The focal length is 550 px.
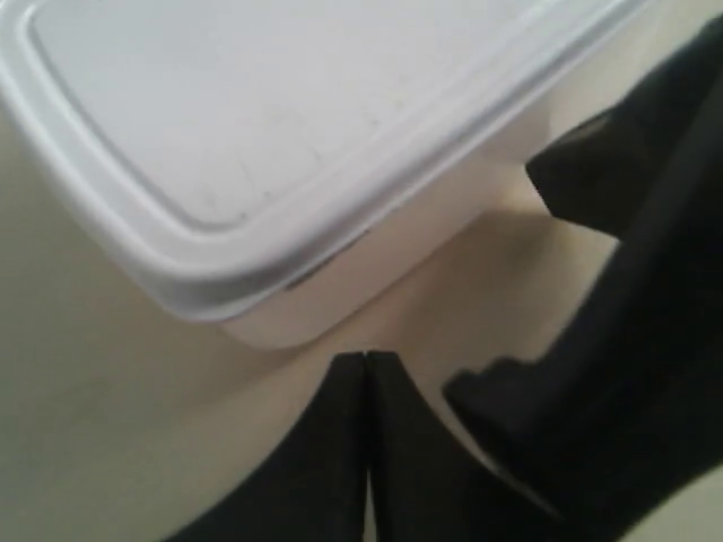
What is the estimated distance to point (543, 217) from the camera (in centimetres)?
18.2

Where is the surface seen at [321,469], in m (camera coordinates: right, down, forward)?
(-0.005, 0.029, 0.074)

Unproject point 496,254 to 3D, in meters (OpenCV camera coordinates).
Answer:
(0.044, 0.003, 0.177)

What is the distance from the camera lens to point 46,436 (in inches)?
6.53

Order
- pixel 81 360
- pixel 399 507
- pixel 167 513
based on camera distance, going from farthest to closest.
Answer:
pixel 81 360
pixel 167 513
pixel 399 507

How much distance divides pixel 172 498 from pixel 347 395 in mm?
88

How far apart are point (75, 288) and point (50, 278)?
1.1 cm

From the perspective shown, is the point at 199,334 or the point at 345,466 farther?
the point at 199,334

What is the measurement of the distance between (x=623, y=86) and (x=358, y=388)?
0.535ft

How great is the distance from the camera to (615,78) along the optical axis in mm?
204

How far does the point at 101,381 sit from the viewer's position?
172 mm

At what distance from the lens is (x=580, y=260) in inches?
6.80

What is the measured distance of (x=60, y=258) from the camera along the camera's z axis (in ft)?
0.641

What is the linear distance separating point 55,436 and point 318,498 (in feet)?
0.436

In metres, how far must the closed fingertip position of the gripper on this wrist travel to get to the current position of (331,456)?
0.043

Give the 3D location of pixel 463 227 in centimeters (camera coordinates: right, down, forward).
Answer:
(3.4, -0.6, 18.3)

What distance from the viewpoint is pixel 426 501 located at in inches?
2.57

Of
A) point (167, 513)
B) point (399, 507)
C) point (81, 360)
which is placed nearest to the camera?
point (399, 507)

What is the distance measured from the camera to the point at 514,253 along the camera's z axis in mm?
177

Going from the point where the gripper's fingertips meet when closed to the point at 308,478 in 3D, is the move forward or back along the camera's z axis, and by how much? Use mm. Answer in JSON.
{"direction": "back", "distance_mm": 48}

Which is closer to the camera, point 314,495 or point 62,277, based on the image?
point 314,495

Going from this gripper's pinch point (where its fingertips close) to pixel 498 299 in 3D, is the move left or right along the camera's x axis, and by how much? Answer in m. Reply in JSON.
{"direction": "right", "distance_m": 0.041}

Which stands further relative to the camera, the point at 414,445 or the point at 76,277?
the point at 76,277

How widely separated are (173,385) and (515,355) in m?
0.102

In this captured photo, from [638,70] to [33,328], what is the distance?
228 millimetres

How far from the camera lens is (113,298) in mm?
185

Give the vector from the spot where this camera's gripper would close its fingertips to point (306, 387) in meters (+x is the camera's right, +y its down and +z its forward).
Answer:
(-0.017, 0.010, 0.044)
